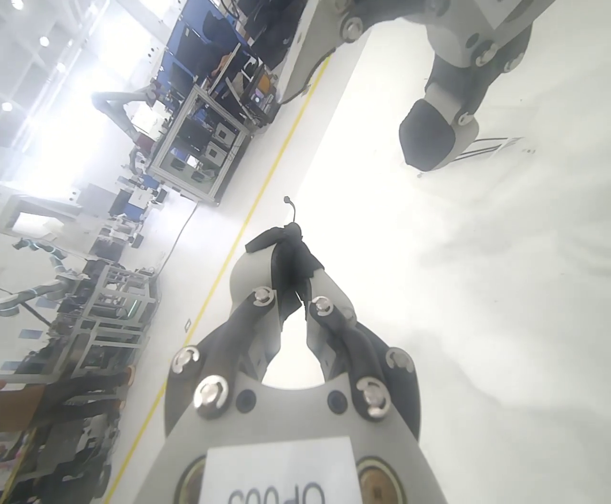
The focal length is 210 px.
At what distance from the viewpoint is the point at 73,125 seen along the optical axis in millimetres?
4729

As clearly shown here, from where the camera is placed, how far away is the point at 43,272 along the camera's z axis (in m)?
3.149

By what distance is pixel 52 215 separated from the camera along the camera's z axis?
187.12 inches

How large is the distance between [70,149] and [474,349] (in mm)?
7336

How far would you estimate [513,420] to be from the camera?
0.172 meters

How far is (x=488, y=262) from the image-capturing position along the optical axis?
22.1cm

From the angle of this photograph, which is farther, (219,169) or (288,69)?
(219,169)

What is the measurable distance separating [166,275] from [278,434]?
14.151ft

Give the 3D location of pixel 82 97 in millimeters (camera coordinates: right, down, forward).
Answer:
(-4614, -3342, 4654)

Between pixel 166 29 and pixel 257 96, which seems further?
pixel 166 29

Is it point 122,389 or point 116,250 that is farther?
point 116,250

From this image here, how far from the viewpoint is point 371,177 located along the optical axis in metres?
0.380

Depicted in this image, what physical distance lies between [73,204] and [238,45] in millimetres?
5124

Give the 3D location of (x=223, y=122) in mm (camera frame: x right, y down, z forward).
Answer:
(-1006, -1821, 3028)

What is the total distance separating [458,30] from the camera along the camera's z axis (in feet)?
0.343

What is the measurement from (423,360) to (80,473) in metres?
3.838

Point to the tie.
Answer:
(287,200)

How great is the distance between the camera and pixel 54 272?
10.559 ft
